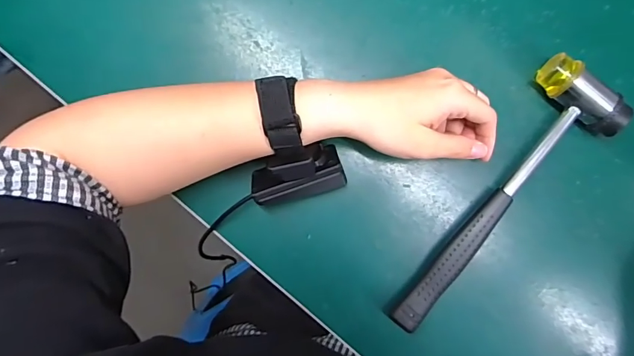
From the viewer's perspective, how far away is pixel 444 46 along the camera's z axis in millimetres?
336

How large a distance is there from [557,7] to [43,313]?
16.31 inches

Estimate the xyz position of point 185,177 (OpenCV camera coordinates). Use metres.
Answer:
(-0.091, -0.001, 0.307)

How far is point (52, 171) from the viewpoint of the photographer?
0.883ft

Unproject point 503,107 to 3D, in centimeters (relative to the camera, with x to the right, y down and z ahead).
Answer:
(16.4, -6.2, 33.6)

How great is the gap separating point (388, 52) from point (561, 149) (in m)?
0.173

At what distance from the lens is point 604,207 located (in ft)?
1.084

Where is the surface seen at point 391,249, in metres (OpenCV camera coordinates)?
(0.064, 0.059, 0.342)

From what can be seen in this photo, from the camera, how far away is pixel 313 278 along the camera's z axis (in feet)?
1.121

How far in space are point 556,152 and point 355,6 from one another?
0.218m

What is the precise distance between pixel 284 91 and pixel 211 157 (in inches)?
2.74

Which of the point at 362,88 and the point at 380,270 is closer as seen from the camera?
the point at 362,88

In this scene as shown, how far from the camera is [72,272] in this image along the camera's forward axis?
0.227m

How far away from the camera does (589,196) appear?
0.331 m

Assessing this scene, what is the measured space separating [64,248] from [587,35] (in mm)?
414

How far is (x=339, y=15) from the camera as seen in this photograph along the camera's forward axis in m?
0.345

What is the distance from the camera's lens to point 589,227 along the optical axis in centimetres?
33.3

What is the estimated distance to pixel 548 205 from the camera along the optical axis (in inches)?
13.57

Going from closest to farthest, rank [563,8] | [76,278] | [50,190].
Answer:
[76,278] → [50,190] → [563,8]

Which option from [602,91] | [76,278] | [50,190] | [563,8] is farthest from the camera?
[563,8]

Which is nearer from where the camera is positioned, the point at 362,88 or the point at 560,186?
the point at 362,88

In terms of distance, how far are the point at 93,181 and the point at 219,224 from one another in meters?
0.096

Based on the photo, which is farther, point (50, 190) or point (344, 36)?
point (344, 36)
